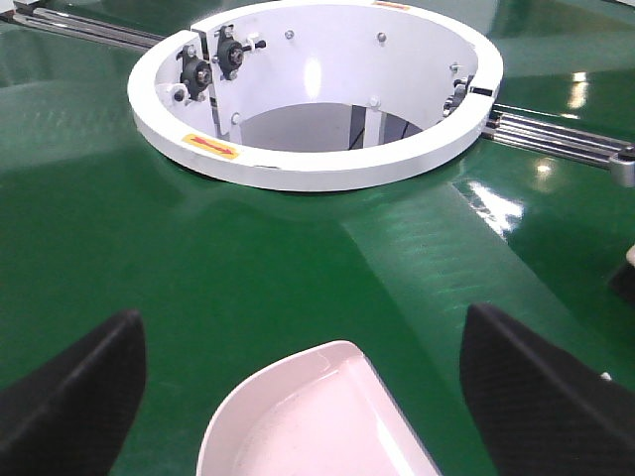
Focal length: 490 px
Say the depth of the surface at 252,27. (in cm)
102 centimetres
What is the distance between the camera and the surface at 28,266? (in cm)
52 centimetres
What is the direct line distance between the surface at 275,177 and the surface at 252,27? (in cm)
55 centimetres
distance camera the surface at 565,306
(in cm)
47 centimetres
Estimate the distance that separates the surface at 565,306 and the surface at 83,401. (in cm)
48 centimetres
